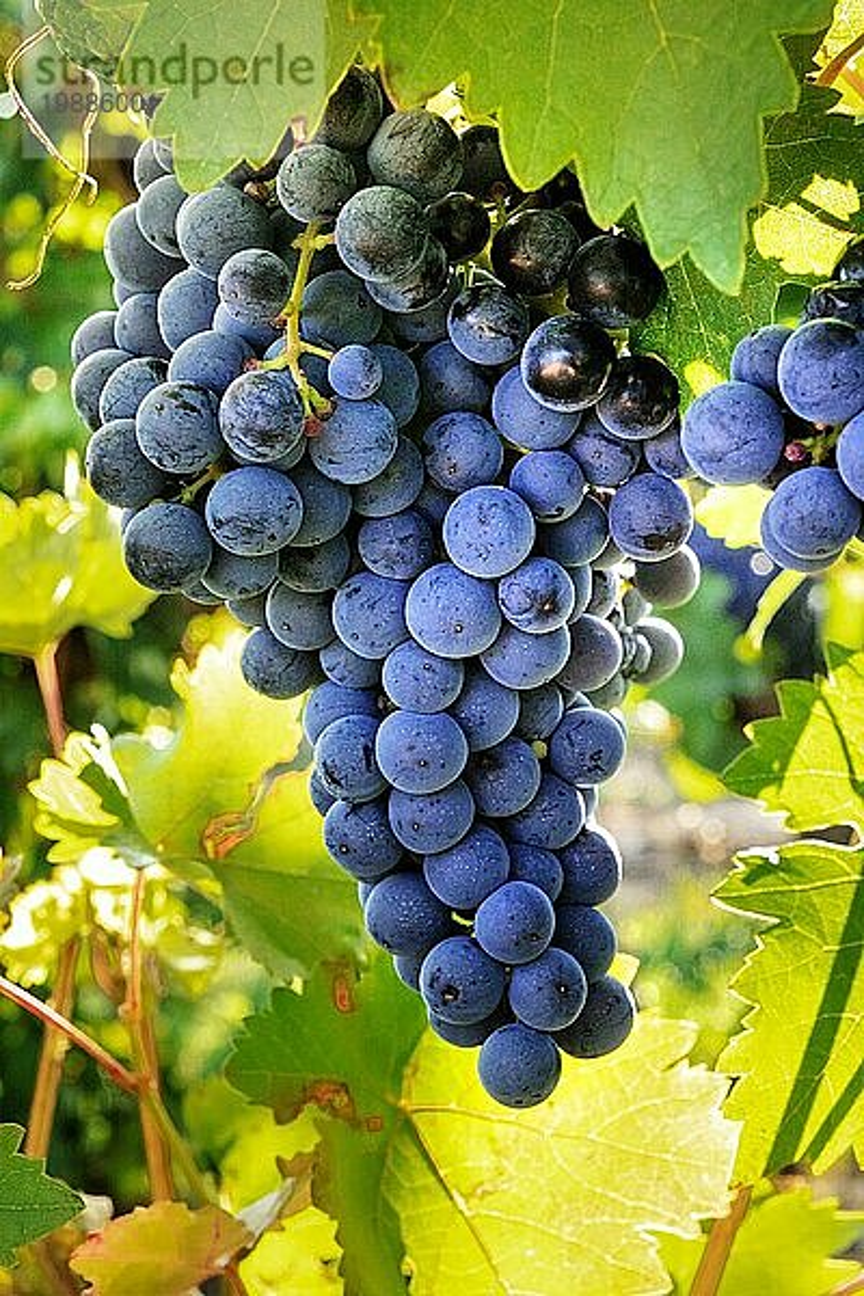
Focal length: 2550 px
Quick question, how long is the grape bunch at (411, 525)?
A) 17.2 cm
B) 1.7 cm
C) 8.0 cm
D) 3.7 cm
A
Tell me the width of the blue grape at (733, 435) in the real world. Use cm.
1.7 cm
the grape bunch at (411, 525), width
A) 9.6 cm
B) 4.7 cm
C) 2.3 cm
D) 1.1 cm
A
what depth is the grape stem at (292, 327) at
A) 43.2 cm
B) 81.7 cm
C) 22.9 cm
A
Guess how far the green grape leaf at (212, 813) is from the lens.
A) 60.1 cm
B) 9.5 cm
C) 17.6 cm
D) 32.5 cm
A
